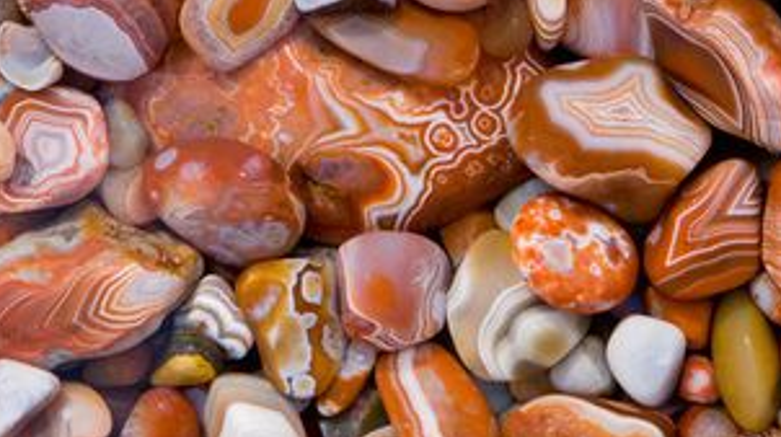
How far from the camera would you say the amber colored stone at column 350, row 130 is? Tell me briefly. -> Looks like 0.409m.
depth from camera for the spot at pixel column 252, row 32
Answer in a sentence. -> That's 0.408m.
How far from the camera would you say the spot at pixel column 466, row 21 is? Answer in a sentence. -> I'd estimate 0.404m.
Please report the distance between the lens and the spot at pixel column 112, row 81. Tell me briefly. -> Maybe 0.418m.
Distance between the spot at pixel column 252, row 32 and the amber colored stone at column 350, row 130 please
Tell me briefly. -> Just about 0.027m.
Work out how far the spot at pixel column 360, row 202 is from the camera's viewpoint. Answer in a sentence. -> That's 0.411m.
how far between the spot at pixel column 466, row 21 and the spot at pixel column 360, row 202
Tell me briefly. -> Estimated: 0.042m.
